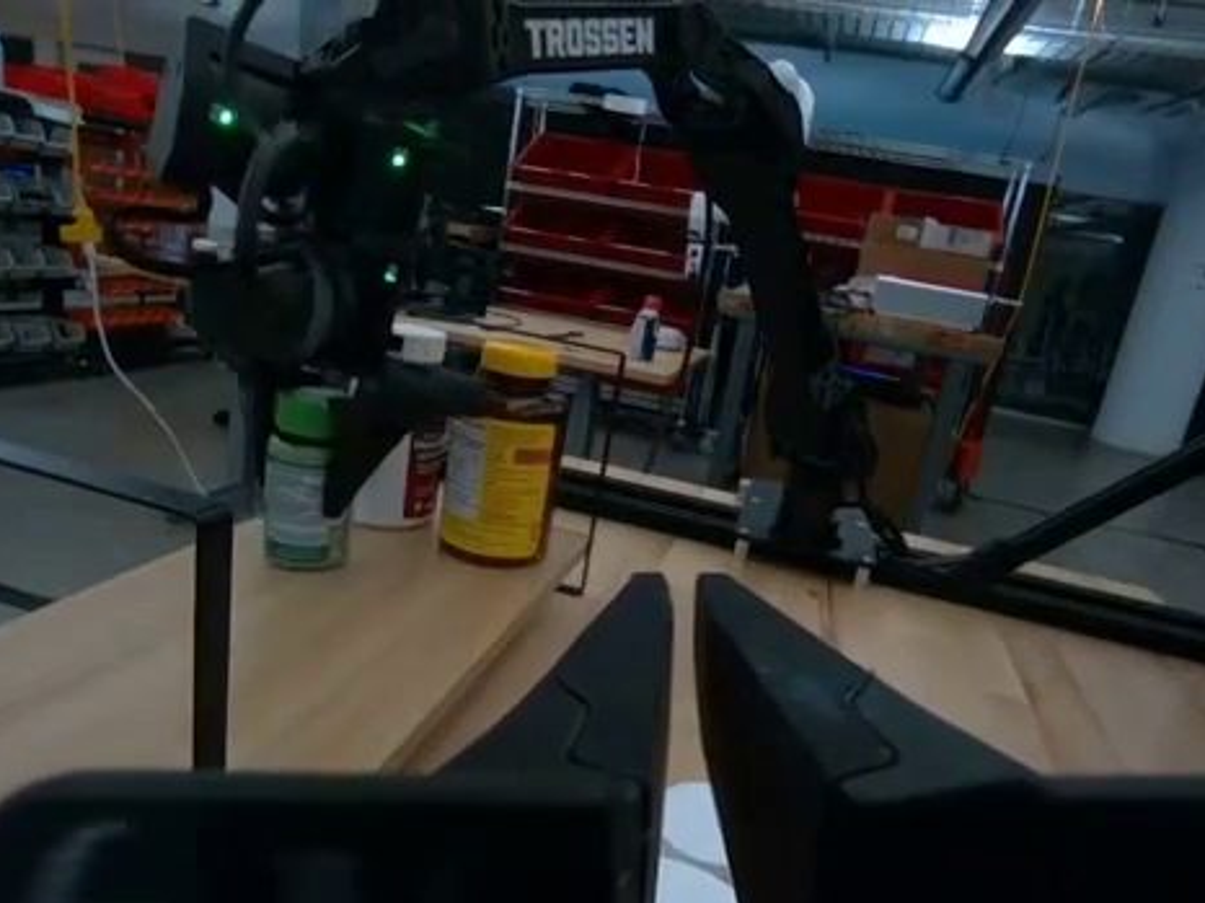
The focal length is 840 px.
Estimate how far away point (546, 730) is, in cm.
6.5
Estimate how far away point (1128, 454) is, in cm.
455.5
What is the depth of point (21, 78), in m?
3.572
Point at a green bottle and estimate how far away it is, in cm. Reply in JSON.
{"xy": [309, 539], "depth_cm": 48.0}
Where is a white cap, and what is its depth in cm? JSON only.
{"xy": [430, 340], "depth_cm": 54.2}
